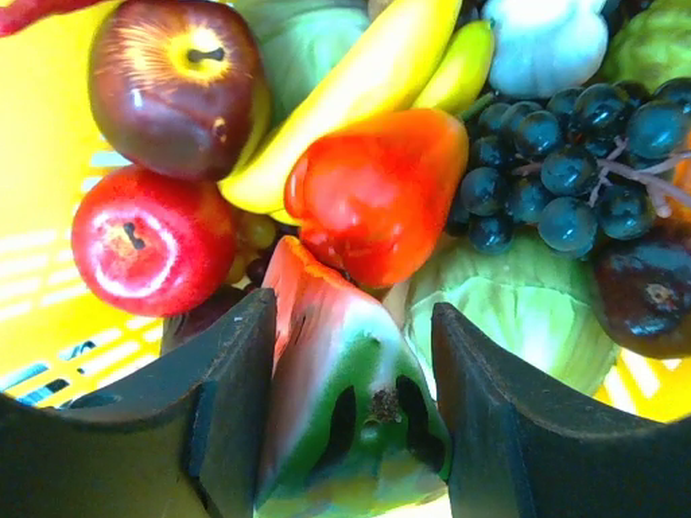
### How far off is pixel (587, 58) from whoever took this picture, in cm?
22.0 centimeters

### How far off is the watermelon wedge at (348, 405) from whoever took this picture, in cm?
10.9 centimeters

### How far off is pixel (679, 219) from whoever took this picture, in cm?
18.0 centimeters

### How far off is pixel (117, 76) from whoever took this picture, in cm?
19.3 centimeters

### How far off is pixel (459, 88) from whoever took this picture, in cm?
22.9 centimeters

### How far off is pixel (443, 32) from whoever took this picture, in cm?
21.7 centimeters

